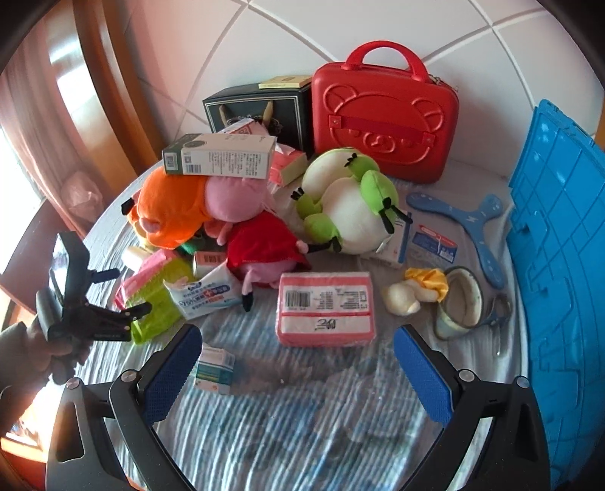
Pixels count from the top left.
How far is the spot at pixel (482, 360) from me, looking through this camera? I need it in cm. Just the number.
21.8
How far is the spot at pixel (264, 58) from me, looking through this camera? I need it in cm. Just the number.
41.4
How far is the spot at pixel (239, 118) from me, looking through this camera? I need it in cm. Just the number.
44.8
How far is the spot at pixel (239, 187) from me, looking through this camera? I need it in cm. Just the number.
25.4
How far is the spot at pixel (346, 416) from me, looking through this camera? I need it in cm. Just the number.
21.5
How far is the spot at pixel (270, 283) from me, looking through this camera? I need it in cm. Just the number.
29.4
